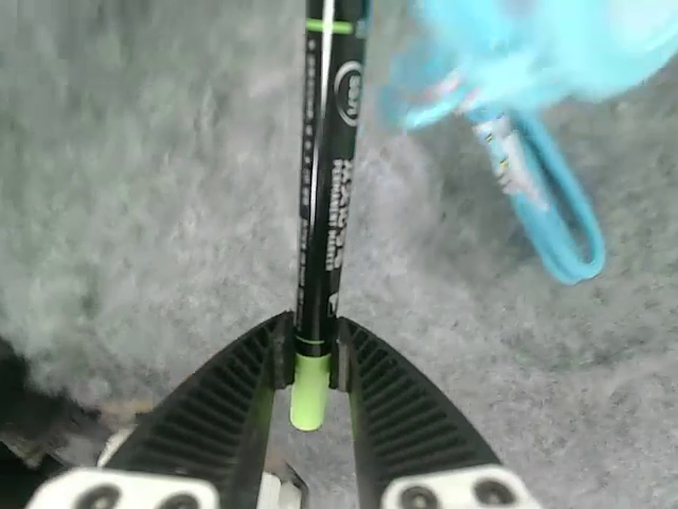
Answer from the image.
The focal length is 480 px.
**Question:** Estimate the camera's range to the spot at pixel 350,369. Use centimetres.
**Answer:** It's 11.5 centimetres away.

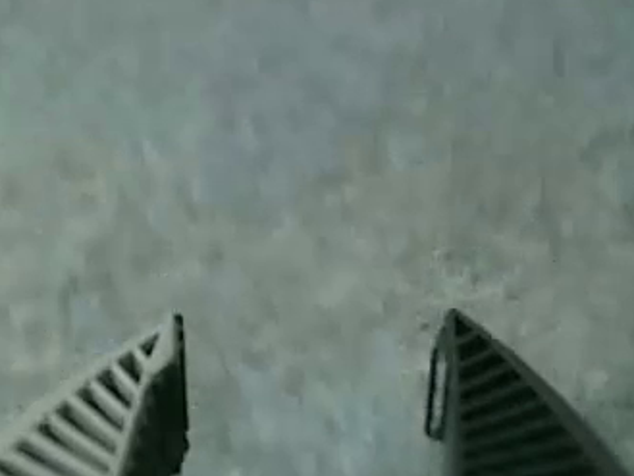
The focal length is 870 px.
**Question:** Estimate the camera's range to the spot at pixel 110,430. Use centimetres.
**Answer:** It's 9.9 centimetres away.

